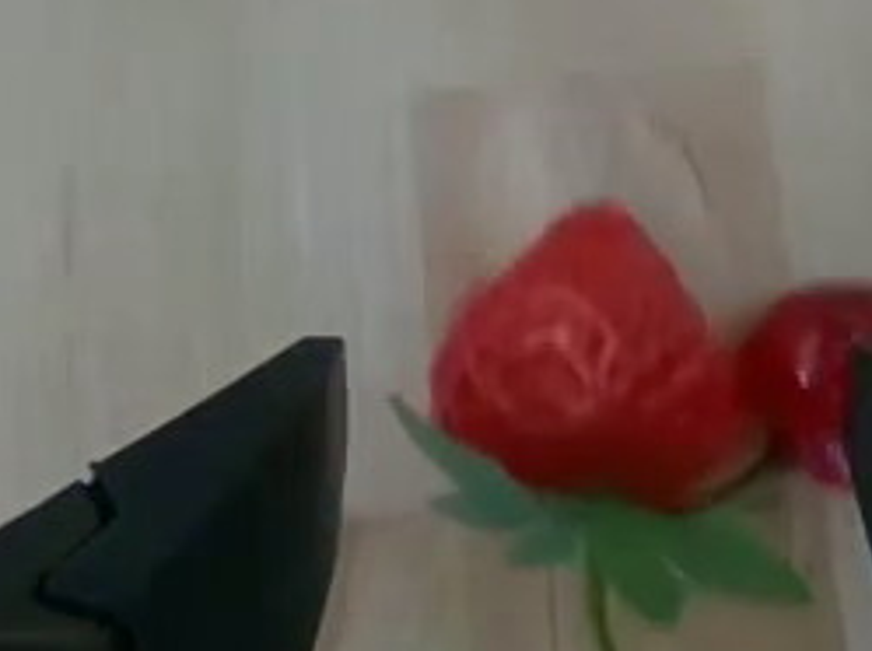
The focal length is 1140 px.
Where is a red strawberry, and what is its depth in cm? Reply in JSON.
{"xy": [583, 369], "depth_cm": 10.7}
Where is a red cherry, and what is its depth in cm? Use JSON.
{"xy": [831, 320], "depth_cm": 12.1}
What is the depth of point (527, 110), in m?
0.138
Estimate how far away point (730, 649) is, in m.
0.130
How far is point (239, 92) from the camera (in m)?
0.136
